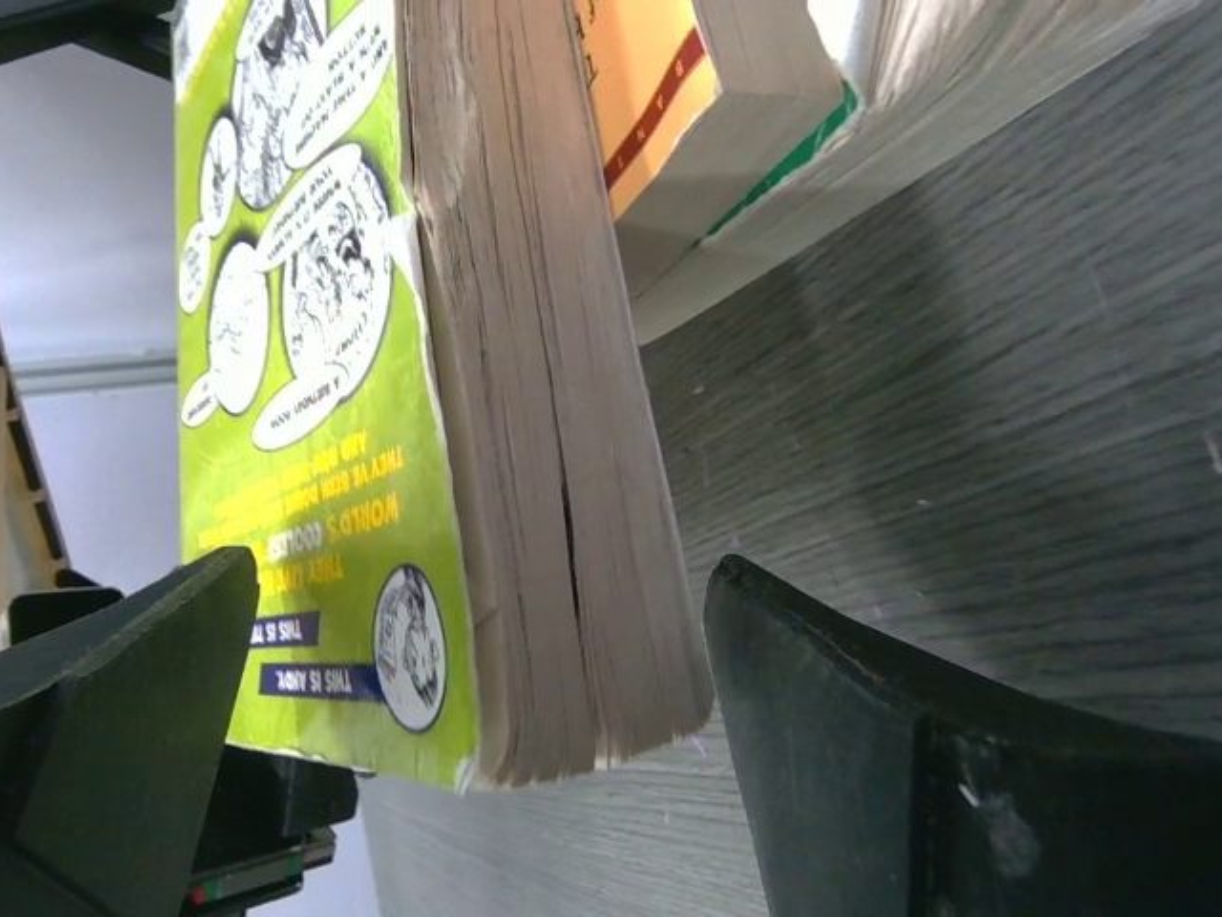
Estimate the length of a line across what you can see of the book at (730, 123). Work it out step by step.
Real size ≈ 3.7 cm
Edge pixels: (600, 148), (854, 100)
Size in pixels = √((854 − 600)² + (148 − 100)²) = 258 px
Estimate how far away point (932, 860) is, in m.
0.074
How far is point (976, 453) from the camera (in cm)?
12.6
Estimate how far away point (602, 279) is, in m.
0.118
